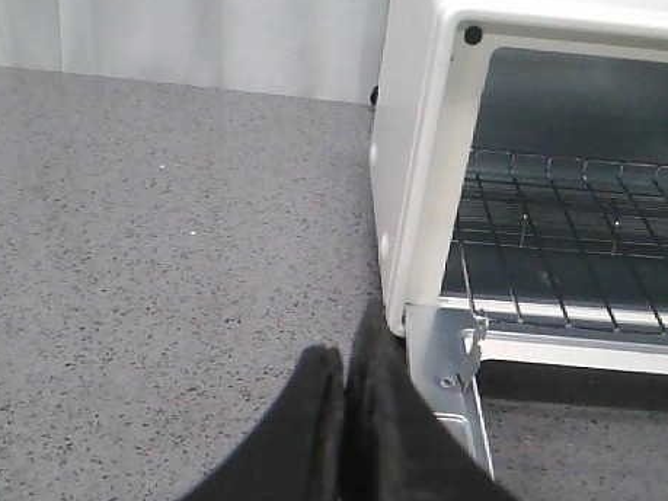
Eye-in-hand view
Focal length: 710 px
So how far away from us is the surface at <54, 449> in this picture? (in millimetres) ~336 millimetres.
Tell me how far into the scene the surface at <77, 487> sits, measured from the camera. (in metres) ~0.320 metres.
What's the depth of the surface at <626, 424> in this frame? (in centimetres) ~38.0 centimetres.
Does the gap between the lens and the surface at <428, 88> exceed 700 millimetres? No.
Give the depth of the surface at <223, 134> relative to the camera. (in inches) ~25.1 inches.
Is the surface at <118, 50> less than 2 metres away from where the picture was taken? Yes.
